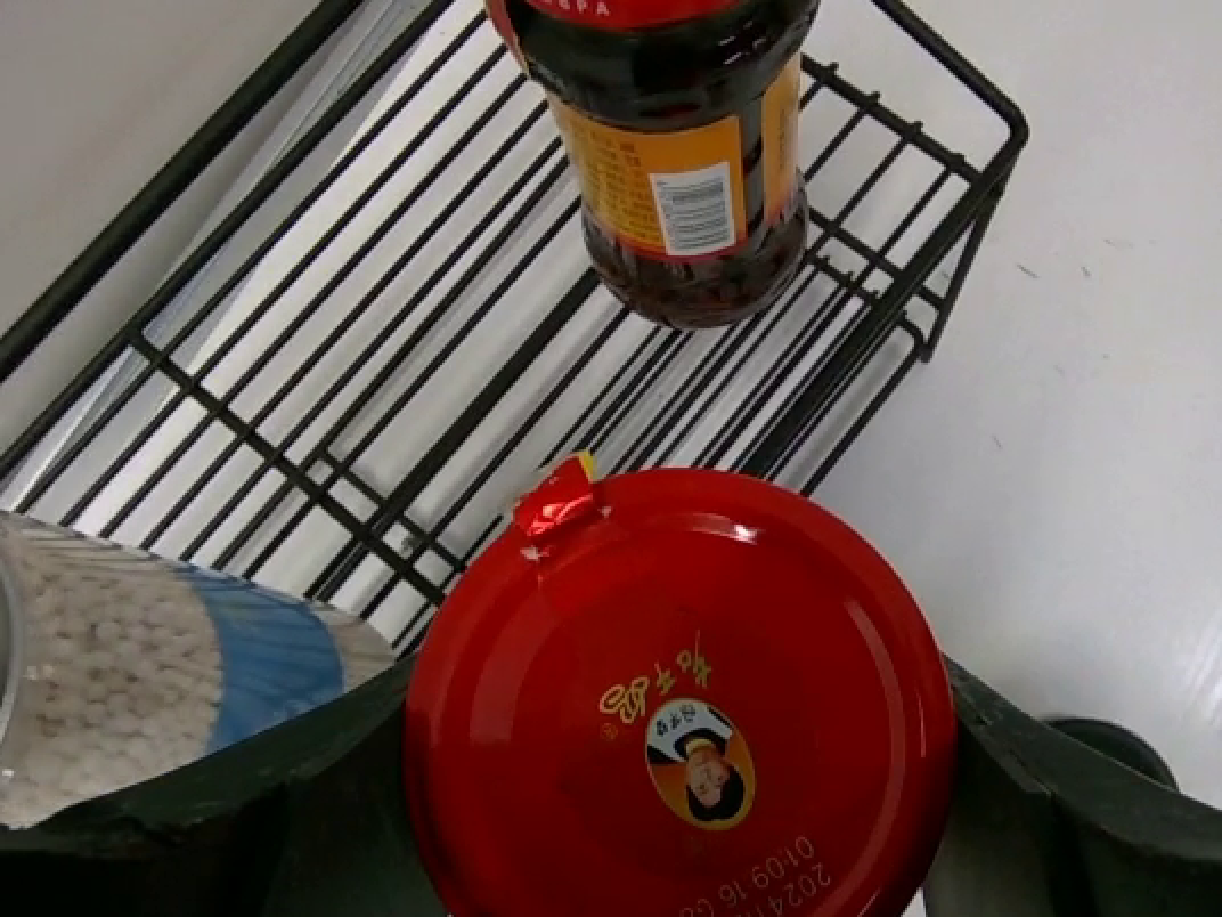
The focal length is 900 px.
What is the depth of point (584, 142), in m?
0.20
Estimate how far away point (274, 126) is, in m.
0.47
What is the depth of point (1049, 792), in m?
0.08
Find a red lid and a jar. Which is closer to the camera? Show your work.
Red lid: at (680, 740), depth ≈ 10.4 cm
Jar: at (671, 92), depth ≈ 16.9 cm
Compare the depths: 10.4 < 16.9
Closer to the camera: red lid
